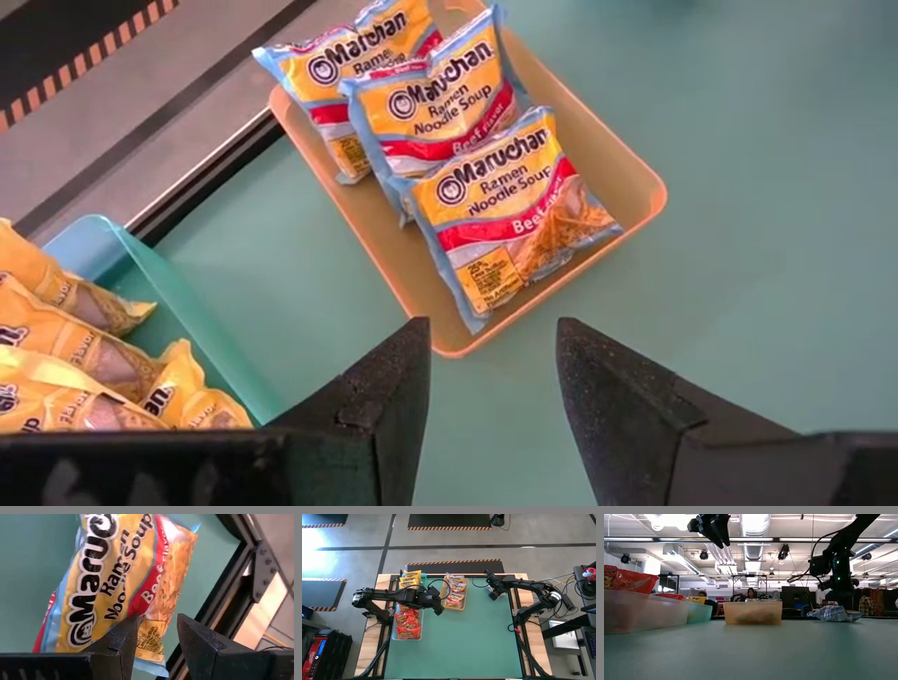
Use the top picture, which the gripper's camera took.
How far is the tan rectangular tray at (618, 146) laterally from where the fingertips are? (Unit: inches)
Just about 4.0 inches right.

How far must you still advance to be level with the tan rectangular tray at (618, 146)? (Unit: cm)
About 22.0 centimetres.

